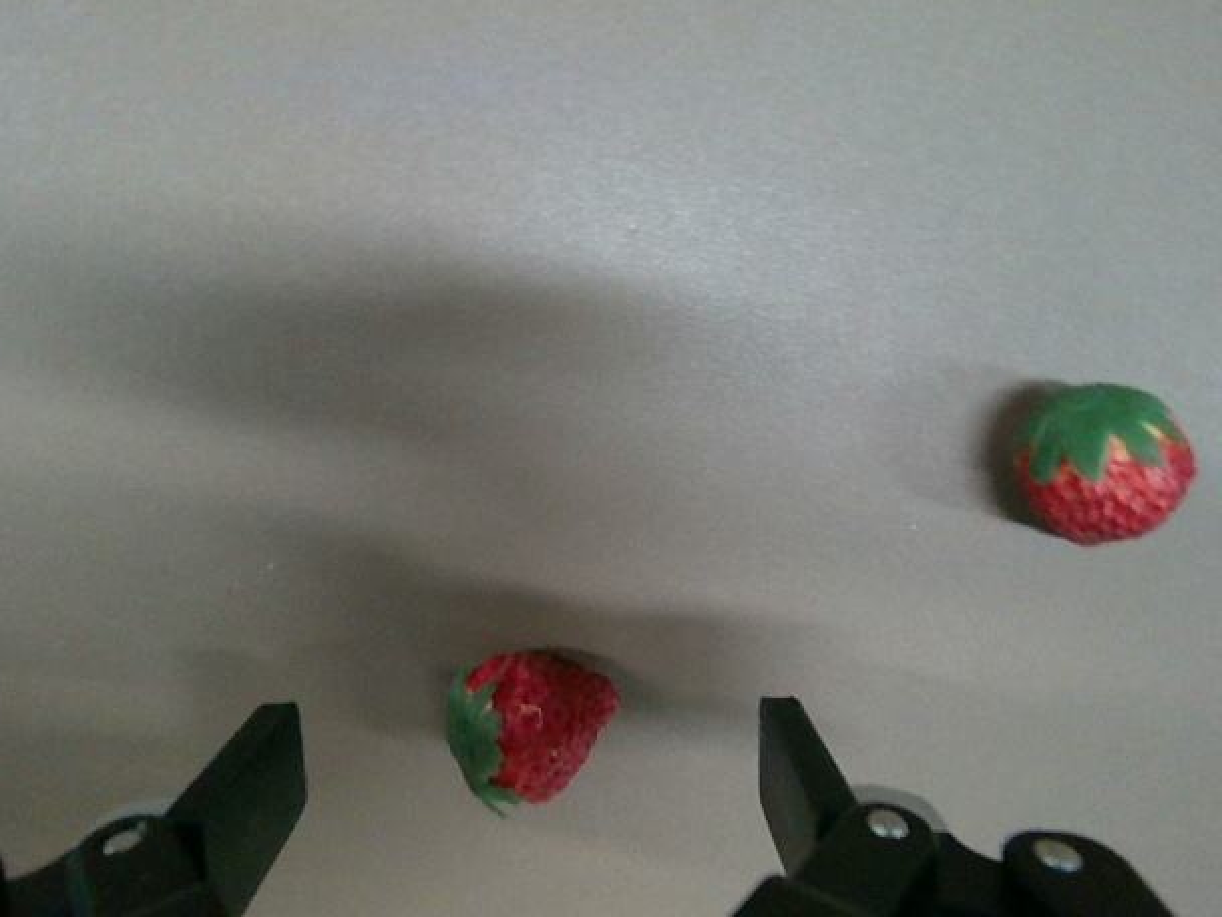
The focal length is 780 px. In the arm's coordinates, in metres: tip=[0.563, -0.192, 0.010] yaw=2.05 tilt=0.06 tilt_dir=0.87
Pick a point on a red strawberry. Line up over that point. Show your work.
Red strawberry: at (1104, 455)
Where the gripper would land: (532, 720)
Gap right in the picture ≈ 0.111 m
Gap up in the picture ≈ 0.057 m
Picture right, in the arm's axes = (cos(yaw), sin(yaw)) = (cos(2.05), sin(2.05)) = (-0.461, 0.887)
Picture up, in the arm's axes = (-sin(yaw), cos(yaw)) = (-0.887, -0.461)
Move = gap right · picture right + gap up · picture up = 0.111 · (-0.461, 0.887) + 0.057 · (-0.887, -0.461) = (-0.102, 0.072) m
New position = tip + move = (0.563, -0.192) + (-0.102, 0.072) = (0.461, -0.120) m
Distance to move = √((-0.102)² + 0.072²) = 0.125 m
Lined up before moving (within 0.02 m)? 0.125 ≥ 0.02, so no
